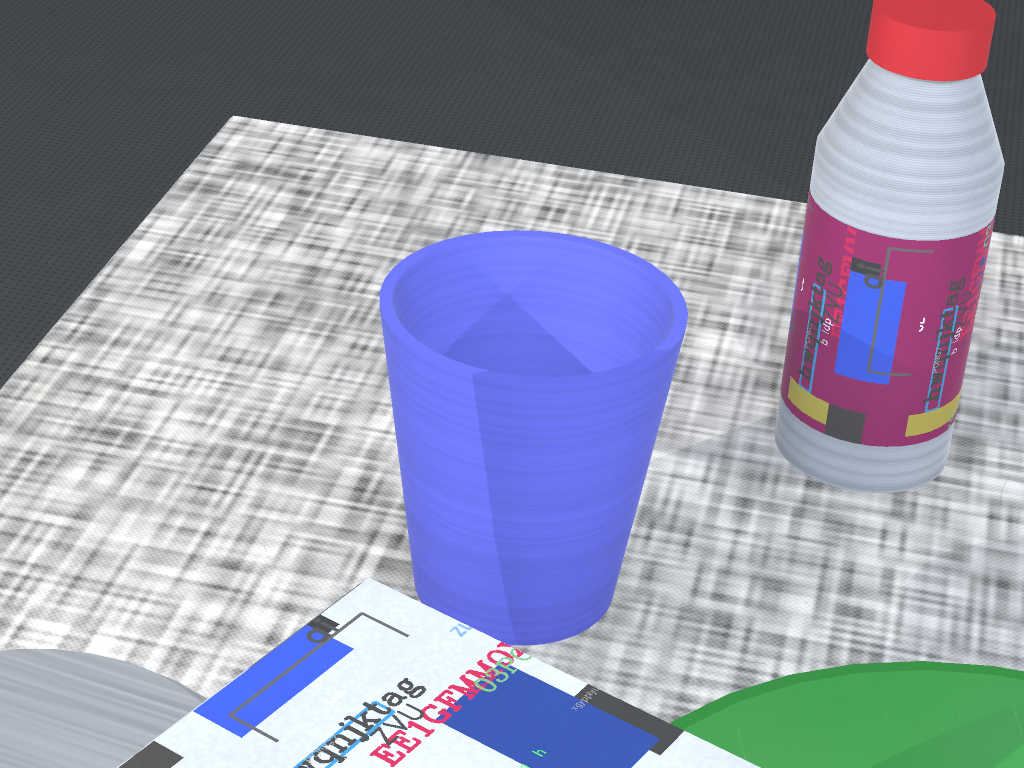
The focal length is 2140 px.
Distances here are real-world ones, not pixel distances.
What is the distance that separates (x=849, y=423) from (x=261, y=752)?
34.3cm

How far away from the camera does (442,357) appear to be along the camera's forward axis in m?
0.466

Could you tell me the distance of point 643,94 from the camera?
2.593m

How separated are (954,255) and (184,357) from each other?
0.220 meters

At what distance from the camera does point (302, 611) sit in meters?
0.517

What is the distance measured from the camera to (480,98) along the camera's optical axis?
2.556 metres

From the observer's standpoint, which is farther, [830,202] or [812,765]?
[830,202]

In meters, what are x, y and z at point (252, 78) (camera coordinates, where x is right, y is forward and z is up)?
(-0.312, 2.569, 0.367)

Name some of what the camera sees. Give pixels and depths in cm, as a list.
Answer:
- bottle (893,254): 53.6 cm

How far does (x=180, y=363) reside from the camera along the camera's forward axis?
0.610 m

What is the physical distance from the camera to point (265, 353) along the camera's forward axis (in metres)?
0.617

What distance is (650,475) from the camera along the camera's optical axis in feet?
1.886

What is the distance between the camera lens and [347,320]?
63.6 cm

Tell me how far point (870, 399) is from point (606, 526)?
100 mm

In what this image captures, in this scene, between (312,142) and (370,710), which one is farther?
(312,142)

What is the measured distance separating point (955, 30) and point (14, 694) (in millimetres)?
297

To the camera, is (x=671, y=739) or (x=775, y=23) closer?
(x=671, y=739)

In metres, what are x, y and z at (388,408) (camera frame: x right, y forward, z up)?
(-0.034, 0.596, -0.007)
